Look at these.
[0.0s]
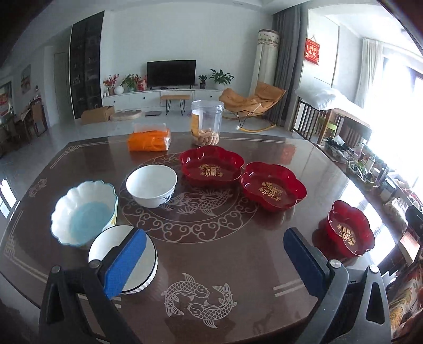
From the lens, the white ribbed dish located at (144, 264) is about 20.6 centimetres away.
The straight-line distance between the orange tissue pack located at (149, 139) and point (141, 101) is 252.4 centimetres.
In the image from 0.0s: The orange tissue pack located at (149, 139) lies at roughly 50.7 centimetres from the camera.
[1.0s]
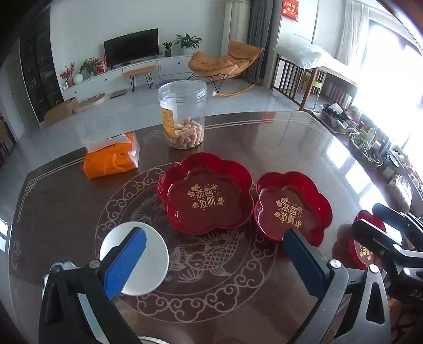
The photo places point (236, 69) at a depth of 147.0 centimetres.
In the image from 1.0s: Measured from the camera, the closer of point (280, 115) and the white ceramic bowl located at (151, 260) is the white ceramic bowl located at (151, 260).
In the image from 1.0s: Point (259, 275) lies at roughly 23.5 centimetres from the camera.
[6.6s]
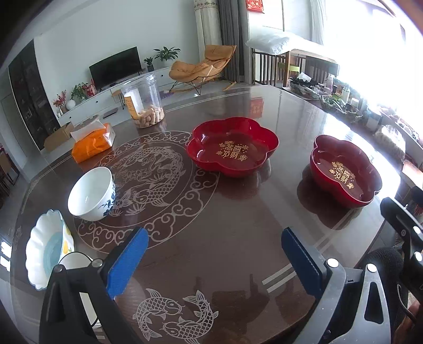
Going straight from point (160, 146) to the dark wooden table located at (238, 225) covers 27.0 centimetres.
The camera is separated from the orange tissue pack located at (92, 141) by 37.8 centimetres.
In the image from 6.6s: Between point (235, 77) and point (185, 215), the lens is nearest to point (185, 215).
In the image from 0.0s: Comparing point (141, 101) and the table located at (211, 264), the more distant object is point (141, 101).
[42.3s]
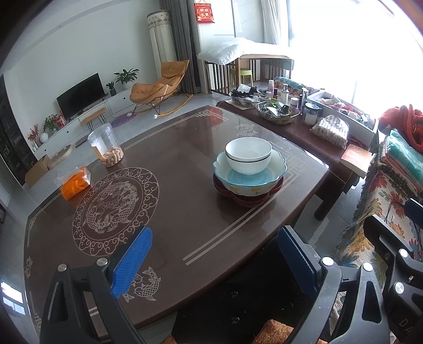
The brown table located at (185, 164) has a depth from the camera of 53.8 centimetres.
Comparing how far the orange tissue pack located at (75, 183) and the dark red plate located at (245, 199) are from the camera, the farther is the orange tissue pack.
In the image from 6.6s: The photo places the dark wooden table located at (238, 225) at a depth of 23.2 centimetres.
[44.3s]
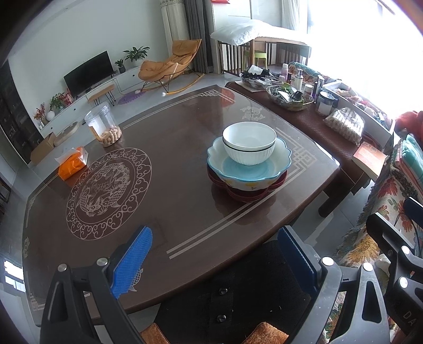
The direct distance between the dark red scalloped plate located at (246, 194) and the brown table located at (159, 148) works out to 33.1 centimetres.
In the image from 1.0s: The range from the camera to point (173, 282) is 22.2 centimetres.
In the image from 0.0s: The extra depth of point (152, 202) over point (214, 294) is 8.7 centimetres.
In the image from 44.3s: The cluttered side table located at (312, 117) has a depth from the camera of 64.8 centimetres.
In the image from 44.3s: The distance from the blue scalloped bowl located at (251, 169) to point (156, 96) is 204.2 centimetres.
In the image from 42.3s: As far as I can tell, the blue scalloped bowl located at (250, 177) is 38.9 centimetres from the camera.
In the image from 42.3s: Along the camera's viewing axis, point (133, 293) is 27.0 centimetres out.
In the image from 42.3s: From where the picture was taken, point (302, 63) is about 207.6 centimetres away.
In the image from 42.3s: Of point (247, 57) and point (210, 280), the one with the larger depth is point (247, 57).
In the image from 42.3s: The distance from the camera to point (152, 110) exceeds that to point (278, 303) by 188.8 centimetres.
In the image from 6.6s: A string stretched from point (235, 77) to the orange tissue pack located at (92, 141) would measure 249.2 centimetres.
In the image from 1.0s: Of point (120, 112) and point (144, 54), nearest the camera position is point (120, 112).
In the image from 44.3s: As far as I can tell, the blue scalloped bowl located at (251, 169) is 34.0 centimetres from the camera.
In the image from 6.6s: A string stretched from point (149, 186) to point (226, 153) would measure 16.7 centimetres.
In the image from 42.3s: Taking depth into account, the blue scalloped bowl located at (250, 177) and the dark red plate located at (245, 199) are 6.3 centimetres apart.
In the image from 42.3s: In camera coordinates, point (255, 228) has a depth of 36.1 centimetres.
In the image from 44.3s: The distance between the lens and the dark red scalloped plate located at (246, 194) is 30.7 centimetres.
